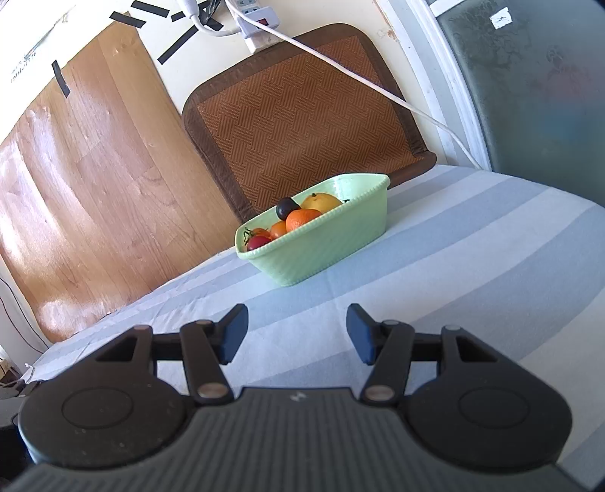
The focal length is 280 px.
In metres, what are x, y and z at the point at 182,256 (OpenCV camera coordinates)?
(-0.238, 0.029, 0.564)

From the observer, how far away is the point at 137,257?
55.9 cm

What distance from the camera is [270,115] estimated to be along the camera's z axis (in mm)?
460

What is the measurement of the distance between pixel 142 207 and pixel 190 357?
0.544 m

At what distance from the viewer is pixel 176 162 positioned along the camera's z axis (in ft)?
1.614

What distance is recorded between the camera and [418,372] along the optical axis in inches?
4.60

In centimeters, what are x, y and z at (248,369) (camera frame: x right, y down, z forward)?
(-3.5, 9.4, 19.4)

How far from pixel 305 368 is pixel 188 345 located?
11.5cm

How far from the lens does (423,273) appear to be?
19.8 cm

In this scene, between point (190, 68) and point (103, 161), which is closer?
point (190, 68)

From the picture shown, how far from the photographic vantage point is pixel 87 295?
0.583 meters

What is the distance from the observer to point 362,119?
0.471 m

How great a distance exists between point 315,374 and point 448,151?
1.714 ft

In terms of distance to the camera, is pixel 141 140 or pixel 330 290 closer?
pixel 330 290

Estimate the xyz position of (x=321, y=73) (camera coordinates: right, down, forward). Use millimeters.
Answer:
(47, -302, 436)

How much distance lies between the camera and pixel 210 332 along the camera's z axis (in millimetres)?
92

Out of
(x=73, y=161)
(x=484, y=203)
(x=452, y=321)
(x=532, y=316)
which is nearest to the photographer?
(x=532, y=316)

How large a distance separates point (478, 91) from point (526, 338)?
1.376ft

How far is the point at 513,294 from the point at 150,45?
660 mm

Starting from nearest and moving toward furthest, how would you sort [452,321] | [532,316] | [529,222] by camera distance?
[532,316]
[452,321]
[529,222]

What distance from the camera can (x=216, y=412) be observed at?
0.159 ft

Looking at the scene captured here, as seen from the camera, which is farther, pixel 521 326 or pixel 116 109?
pixel 116 109

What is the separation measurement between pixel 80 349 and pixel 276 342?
491mm
